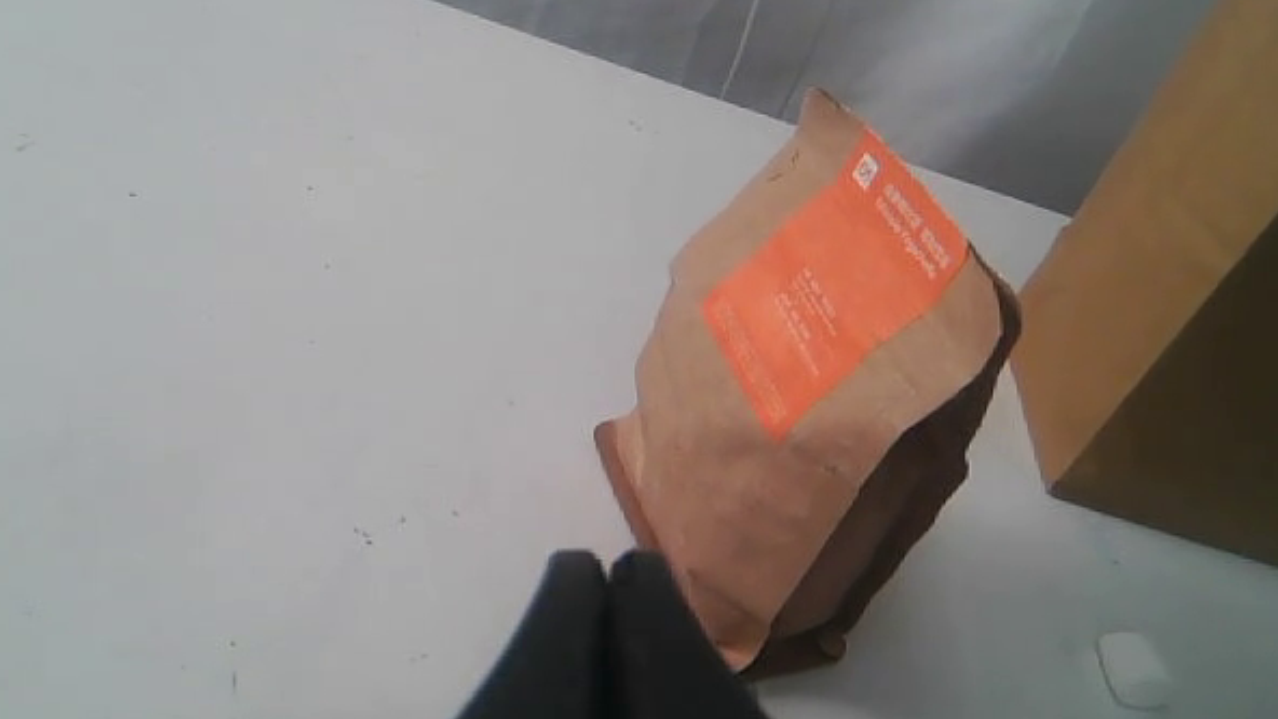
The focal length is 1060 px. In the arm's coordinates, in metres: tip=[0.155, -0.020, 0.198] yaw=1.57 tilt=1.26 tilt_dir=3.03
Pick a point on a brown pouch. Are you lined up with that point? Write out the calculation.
Brown pouch: at (812, 396)
Where the gripper would land if lowered straight down: below the picture
Offset right in the picture ≈ 0.104 m
Offset up in the picture ≈ 0.172 m
Picture right, in the arm's axes = (cos(yaw), sin(yaw)) = (cos(1.57), sin(1.57)) = (0.001, 1.000)
Picture up, in the arm's axes = (-sin(yaw), cos(yaw)) = (-1.000, 0.001)
Move = offset right × picture right + offset up × picture up = 0.104 × (0.001, 1.000) + 0.172 × (-1.000, 0.001) = (-0.172, 0.104) m
Target = tip + move = (0.155, -0.020) + (-0.172, 0.104) = (-0.017, 0.084) m
Length of the move = √((-0.172)² + 0.104²) = 0.201 m
Lined up (within 0.02 m)? 0.201 ≥ 0.02, so no
